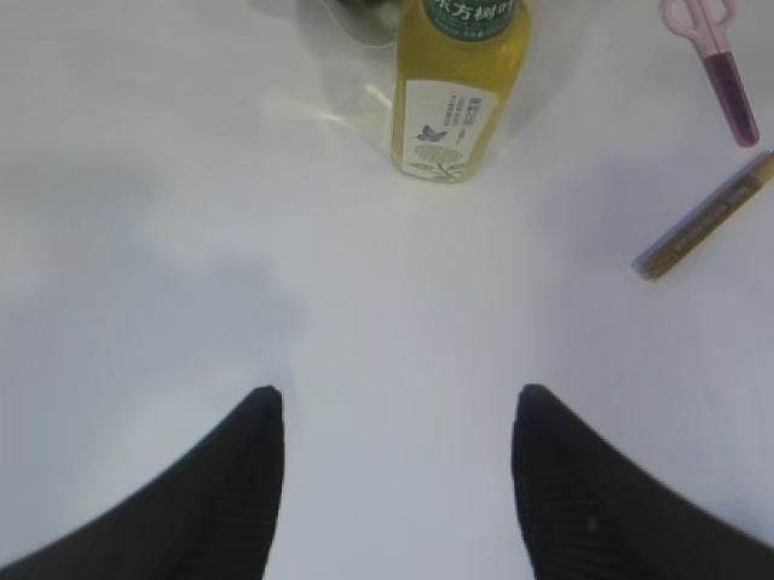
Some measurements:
Operator: Of the pink scissors and the bottle at x=460, y=90, is the pink scissors the one that isn't nearer the camera?
[A] yes
[B] no
Robot: [A] yes
Operator: Would the lens need a shorter focus distance for the bottle at x=460, y=90 than for the pink scissors?
[A] no
[B] yes
Robot: [B] yes
Operator: If the pink scissors is handed over to where the bottle at x=460, y=90 sits, which way does it travel in the image, right or left?
[A] right
[B] left
Robot: [B] left
Operator: From the camera's point of view, which way should the gripper move to reach the pink scissors, left or right?
[A] right
[B] left
Robot: [A] right
